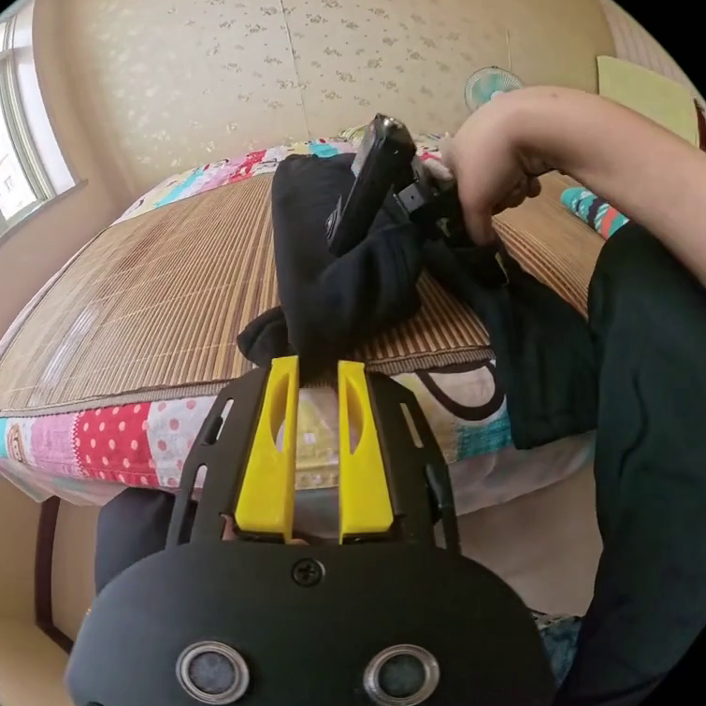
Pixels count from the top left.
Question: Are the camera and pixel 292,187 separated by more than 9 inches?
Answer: yes

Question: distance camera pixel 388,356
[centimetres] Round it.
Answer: The depth is 22 centimetres.

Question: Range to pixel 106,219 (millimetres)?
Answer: Roughly 1053 millimetres from the viewpoint.

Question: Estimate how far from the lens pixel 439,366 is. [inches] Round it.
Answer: It's about 8 inches away.

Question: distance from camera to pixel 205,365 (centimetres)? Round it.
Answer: 21 centimetres or so.

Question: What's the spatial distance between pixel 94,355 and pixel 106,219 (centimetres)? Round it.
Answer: They're about 168 centimetres apart.

